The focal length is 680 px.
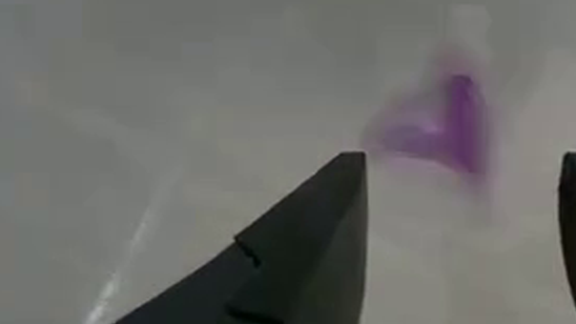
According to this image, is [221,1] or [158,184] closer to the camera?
[221,1]

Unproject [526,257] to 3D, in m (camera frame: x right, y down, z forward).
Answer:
(0.050, 0.020, 0.139)

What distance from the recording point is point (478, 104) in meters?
0.12

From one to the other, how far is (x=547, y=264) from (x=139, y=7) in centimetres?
9.5

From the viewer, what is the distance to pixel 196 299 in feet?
0.22

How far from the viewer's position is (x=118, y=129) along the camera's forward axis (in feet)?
0.45

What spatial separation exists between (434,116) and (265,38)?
0.110 feet

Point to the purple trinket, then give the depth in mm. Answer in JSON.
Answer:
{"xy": [440, 125], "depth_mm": 125}

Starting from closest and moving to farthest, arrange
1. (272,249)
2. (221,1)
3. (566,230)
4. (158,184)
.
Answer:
(272,249), (566,230), (221,1), (158,184)

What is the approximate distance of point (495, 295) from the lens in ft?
0.48

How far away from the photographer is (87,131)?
0.450 feet

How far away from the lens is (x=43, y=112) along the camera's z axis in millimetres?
136

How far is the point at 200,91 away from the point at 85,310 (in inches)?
2.48

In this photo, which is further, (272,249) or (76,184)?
(76,184)

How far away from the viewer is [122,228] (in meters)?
0.15

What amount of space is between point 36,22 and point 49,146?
0.03m

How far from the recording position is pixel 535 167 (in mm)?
127

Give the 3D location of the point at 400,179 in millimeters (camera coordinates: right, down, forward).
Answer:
(22, 3, 133)
